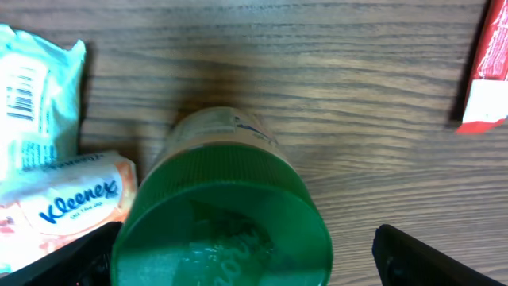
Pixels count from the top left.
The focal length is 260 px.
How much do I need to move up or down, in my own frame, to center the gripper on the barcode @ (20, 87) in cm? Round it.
5cm up relative to the gripper axis.
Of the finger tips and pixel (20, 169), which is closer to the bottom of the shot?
The finger tips are nearer the bottom of the shot than pixel (20, 169).
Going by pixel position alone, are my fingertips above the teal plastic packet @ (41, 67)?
No.
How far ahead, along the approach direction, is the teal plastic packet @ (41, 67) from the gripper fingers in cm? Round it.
Roughly 4cm.
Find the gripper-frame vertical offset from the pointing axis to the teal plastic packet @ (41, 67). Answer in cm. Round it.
Go 5cm up.
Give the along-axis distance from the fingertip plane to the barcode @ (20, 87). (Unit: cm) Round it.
That'd be 4cm.
